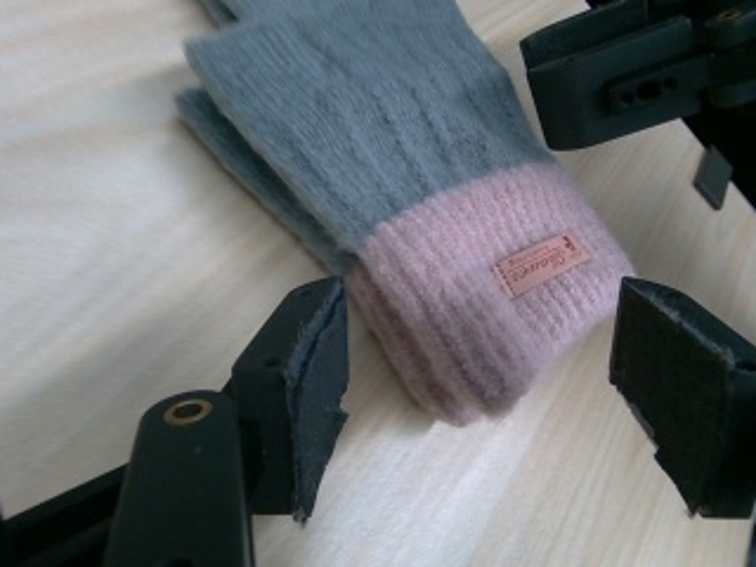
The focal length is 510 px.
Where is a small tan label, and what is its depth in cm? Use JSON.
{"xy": [542, 261], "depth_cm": 15.2}
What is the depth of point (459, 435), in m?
0.15
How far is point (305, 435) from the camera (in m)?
0.08
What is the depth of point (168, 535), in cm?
4.8
